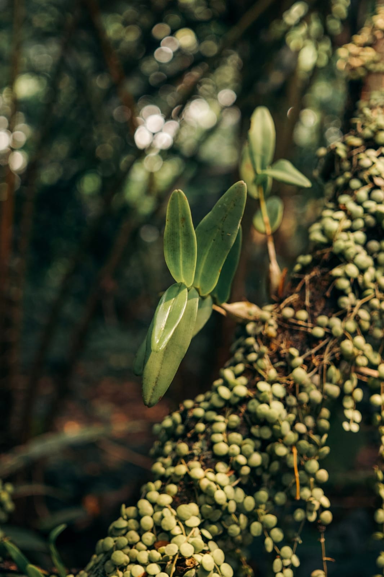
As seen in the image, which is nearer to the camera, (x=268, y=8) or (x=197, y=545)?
(x=197, y=545)

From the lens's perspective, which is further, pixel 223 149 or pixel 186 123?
pixel 223 149

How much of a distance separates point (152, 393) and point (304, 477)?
0.21 m

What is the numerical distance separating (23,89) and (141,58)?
4.73ft

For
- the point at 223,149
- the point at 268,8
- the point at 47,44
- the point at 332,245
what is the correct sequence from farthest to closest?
1. the point at 223,149
2. the point at 47,44
3. the point at 268,8
4. the point at 332,245

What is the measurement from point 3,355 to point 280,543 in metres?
0.83

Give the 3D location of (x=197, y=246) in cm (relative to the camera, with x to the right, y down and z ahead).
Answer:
(1, -4, 41)

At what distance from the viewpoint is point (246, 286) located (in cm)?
250

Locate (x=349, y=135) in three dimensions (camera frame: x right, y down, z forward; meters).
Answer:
(0.21, -0.20, 0.57)

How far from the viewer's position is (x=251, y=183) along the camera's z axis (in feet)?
1.82

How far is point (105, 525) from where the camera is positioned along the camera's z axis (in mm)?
1131

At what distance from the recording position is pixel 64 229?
219cm

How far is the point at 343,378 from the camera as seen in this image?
18.5 inches

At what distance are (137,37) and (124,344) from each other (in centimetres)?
140

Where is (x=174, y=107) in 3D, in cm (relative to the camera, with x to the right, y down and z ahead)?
(-4, -40, 95)

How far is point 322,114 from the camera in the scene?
4.25 ft

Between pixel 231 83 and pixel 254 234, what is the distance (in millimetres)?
590

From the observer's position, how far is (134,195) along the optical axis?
2.52 m

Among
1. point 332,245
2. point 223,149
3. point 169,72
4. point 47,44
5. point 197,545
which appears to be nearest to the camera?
point 197,545

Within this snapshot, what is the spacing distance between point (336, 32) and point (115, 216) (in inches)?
44.6

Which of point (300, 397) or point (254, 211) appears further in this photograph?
point (254, 211)

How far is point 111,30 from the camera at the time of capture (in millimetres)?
1803

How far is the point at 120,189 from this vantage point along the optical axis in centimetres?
103
